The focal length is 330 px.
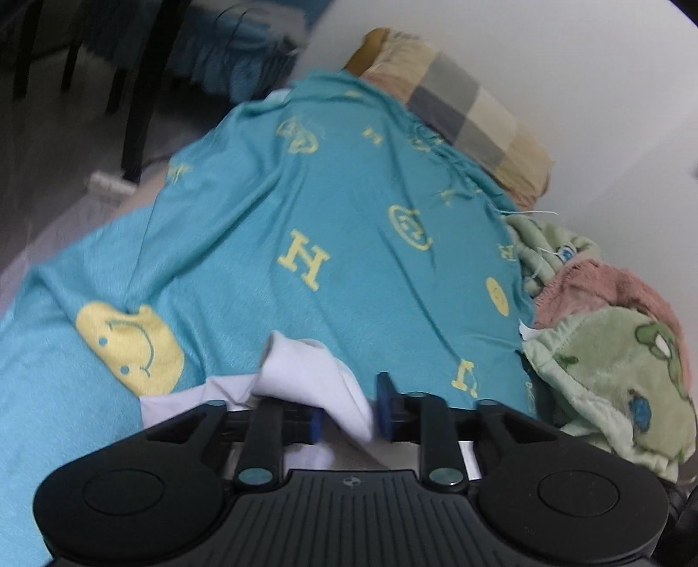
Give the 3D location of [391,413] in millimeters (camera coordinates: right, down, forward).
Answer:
(13, 36, 103)

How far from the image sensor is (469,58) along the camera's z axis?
0.84 metres

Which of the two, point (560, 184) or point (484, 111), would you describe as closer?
point (484, 111)

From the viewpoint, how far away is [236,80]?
0.69 metres

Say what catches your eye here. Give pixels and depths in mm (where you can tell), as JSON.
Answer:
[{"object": "green cartoon blanket", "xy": [611, 371], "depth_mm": 361}, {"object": "pink towel", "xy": [611, 284], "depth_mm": 517}, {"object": "teal bed sheet", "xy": [306, 210], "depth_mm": 316}, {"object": "checked pillow", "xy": [471, 114], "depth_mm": 779}, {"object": "white garment", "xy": [314, 375]}]

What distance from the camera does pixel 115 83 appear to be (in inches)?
24.52

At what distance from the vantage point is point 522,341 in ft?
1.51

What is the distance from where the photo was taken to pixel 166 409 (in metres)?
0.14

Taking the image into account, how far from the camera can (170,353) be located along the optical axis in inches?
6.24

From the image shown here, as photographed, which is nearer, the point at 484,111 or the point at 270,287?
the point at 270,287

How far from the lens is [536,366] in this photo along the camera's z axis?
42.7 centimetres

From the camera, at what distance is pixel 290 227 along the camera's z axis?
0.29m

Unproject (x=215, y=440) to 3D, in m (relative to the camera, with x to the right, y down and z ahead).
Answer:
(-0.036, 0.036, 0.074)

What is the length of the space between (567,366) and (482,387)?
0.20m

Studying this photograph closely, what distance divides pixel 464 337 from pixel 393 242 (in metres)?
0.14

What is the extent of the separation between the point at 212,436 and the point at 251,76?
3.044ft

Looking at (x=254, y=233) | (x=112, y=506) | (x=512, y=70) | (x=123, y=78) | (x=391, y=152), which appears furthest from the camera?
(x=512, y=70)

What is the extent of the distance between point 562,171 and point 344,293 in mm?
1250
